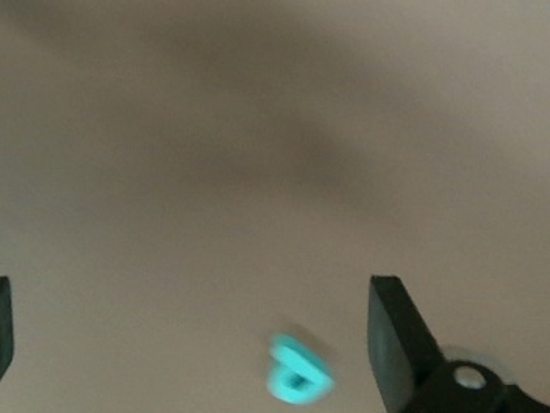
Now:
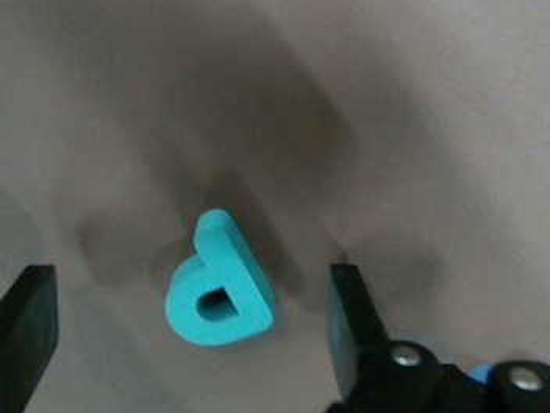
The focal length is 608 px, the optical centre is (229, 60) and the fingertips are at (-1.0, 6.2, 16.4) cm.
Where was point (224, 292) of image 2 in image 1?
[299, 375]
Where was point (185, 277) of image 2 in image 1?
[274, 371]
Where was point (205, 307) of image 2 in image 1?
[291, 383]
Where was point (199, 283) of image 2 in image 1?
[282, 373]
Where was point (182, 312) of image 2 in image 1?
[277, 387]
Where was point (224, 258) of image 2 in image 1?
[292, 359]
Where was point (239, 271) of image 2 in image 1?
[302, 363]
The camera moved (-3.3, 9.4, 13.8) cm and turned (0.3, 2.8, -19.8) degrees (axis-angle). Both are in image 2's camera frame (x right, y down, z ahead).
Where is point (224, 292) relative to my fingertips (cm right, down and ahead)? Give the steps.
Match in image 1: (299, 375)
Lens distortion: small
Without the rotation = (299, 375) rotated by (-0.3, -2.8, 19.8) degrees = (158, 379)
Parallax in y = 379 - 292 = 87 px
Pixels from centre = 379 - 60 = 319 px
Depth = (focal length * move down - pixels from centre * move ahead) / parallax = (608 * 9.4 - 319 * 13.8) / 87 = (5715.2 - 4402.2) / 87 = 1313 / 87 = 15.1 cm
Right of the camera = (x - centre x) * depth / focal length = (224 - 229) * 15.1 / 608 = -0.1 cm
Down from the camera = (y - centre y) * depth / focal length = (292 - 60) * 15.1 / 608 = 5.8 cm
From the fingertips = (right, down, depth) - fingertips = (-0.1, 5.8, 15.1) - (-1.0, 6.2, 16.4) = (0.9, -0.4, -1.3) cm
Between the fingers? yes
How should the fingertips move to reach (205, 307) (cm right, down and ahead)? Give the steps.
Match in image 1: (291, 383)
Lens distortion: small
Without the rotation = (291, 383) rotated by (-0.3, -2.8, 19.8) degrees = (148, 384)
Parallax in y = 384 - 307 = 77 px
Pixels from centre = 384 - 60 = 324 px
Depth = (focal length * move down - pixels from centre * move ahead) / parallax = (608 * 9.4 - 324 * 13.8) / 77 = (5715.2 - 4471.2) / 77 = 1244 / 77 = 16.2 cm
Right of the camera = (x - centre x) * depth / focal length = (205 - 229) * 16.2 / 608 = -0.6 cm
Down from the camera = (y - centre y) * depth / focal length = (307 - 60) * 16.2 / 608 = 6.6 cm
From the fingertips = (right, down, depth) - fingertips = (-0.6, 6.6, 16.2) - (-1.0, 6.2, 16.4) = (0.4, 0.4, -0.2) cm
Between the fingers? yes
